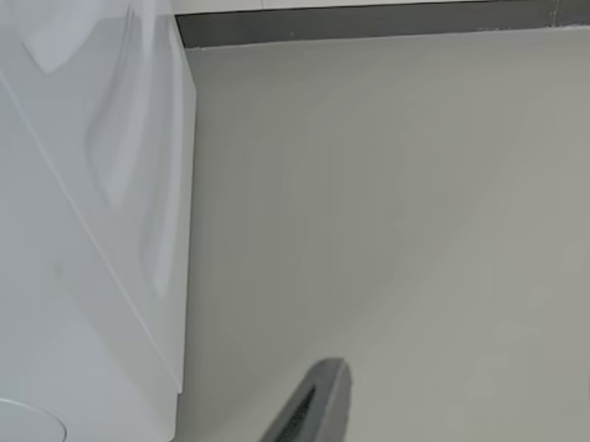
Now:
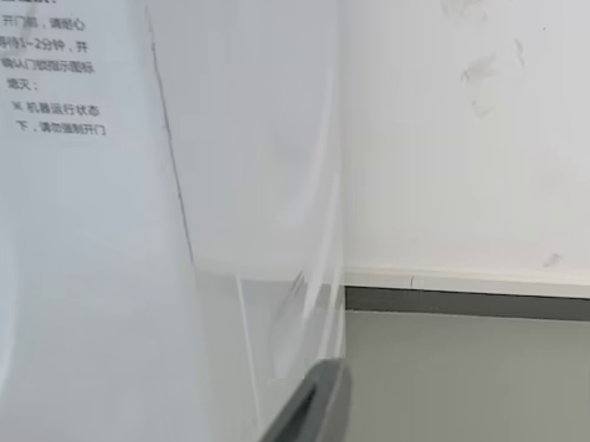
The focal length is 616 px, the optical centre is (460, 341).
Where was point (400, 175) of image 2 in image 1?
out of view
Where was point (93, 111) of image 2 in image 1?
out of view
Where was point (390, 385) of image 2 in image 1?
[255, 126]
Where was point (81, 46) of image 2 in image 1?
out of view
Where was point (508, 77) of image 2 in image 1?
out of view
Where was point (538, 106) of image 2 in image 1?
out of view
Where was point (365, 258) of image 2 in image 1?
out of view
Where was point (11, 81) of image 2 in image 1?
out of view
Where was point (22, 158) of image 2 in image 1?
out of view
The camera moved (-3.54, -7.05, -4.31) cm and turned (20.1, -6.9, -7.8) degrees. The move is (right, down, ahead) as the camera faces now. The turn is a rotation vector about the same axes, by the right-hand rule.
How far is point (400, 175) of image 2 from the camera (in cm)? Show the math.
Match in image 1: out of view, so can't triangulate
Depth ≈ 86.2 cm
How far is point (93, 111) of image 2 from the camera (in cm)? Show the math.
Match in image 1: out of view, so can't triangulate
Depth ≈ 21.0 cm
